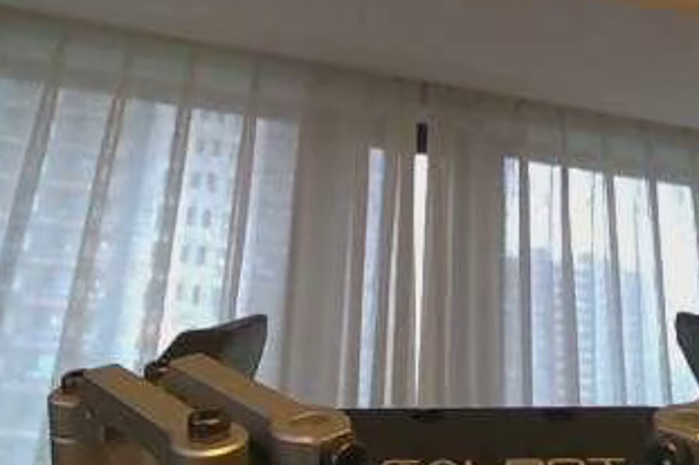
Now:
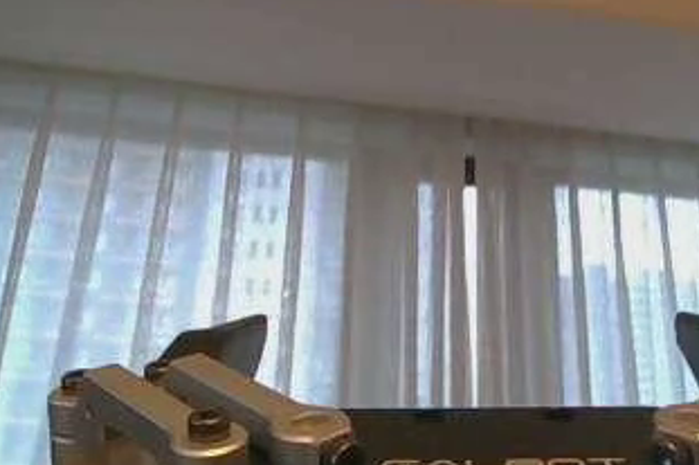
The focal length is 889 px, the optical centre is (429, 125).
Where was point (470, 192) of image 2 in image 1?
[421, 161]
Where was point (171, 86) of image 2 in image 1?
[120, 39]
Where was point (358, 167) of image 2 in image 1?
[309, 129]
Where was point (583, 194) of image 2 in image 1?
[533, 168]
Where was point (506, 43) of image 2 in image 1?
[468, 11]
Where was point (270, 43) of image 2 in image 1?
out of view
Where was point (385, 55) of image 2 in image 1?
[344, 16]
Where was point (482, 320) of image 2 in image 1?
[427, 290]
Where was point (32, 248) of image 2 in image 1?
out of view
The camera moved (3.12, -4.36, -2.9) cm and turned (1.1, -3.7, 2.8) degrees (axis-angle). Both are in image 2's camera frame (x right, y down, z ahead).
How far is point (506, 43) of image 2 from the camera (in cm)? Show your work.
Match in image 1: (468, 11)
Lens distortion: small
With the camera's turn undone = (468, 11) rotated by (-1.1, 3.7, -2.8) degrees = (520, 25)
Disparity in y = 25 - 43 = -18 px
Pixels from centre = 25 - 125 = -100 px
Depth = (focal length * move down - pixels from centre * move ahead) / disparity = (889 * (-4.36) - (-100) * (-2.9)) / (-18) = (-3876.04 - 290) / (-18) = -4166.04 / (-18) = 231.4 cm
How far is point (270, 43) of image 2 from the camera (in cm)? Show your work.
Match in image 1: out of view, so can't triangulate
Depth by eye: about 234.7 cm
